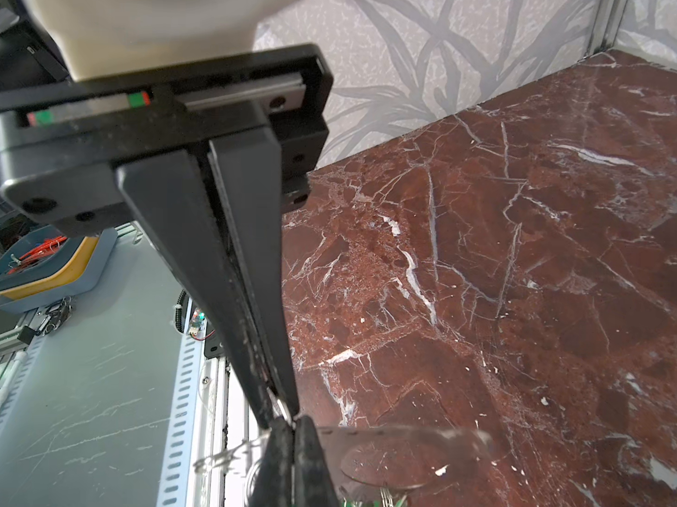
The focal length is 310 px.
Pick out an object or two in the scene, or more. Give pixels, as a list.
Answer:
- blurred keyring (399,444)

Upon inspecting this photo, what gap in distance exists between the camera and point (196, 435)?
366 millimetres

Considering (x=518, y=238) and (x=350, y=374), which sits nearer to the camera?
(x=350, y=374)

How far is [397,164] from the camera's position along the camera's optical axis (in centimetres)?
60.1

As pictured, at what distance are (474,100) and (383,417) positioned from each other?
65.2 centimetres

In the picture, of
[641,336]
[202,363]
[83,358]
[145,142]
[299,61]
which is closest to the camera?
[145,142]

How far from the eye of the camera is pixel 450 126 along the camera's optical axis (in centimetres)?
62.7

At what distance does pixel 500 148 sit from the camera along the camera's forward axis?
555 millimetres

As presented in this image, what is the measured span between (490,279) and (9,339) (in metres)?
0.873

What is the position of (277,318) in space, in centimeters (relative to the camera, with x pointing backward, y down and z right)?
(-9.1, 1.8, -1.9)

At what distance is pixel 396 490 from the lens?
304mm

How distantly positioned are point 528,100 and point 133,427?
0.807 meters

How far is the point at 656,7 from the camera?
23.68 inches

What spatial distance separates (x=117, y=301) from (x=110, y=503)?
13.16 inches

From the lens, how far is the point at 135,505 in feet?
1.096

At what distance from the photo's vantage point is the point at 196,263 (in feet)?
0.262

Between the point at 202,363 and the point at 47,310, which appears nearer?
the point at 202,363

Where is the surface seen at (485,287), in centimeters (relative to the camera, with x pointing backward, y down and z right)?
(-41.1, 3.8, 17.2)
